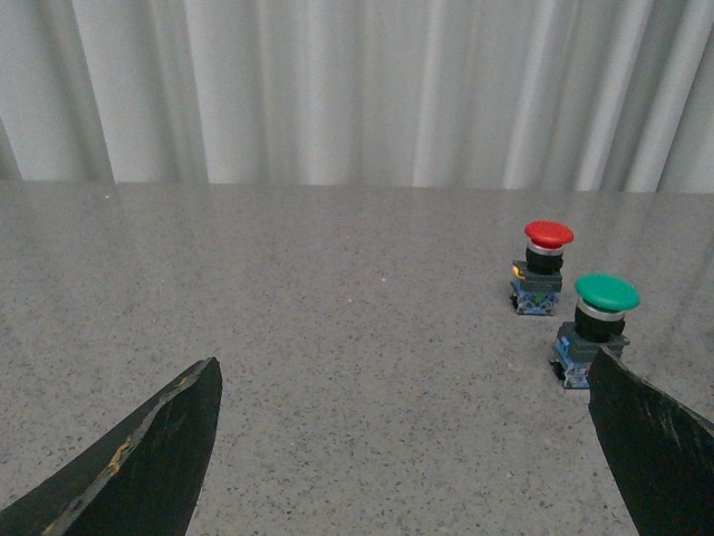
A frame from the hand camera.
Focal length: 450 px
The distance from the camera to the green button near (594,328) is 287 mm.
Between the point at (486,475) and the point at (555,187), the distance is 565 mm.
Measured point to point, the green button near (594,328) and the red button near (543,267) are 88 mm apart.
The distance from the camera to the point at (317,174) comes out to 672 mm.
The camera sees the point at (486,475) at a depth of 248 mm.
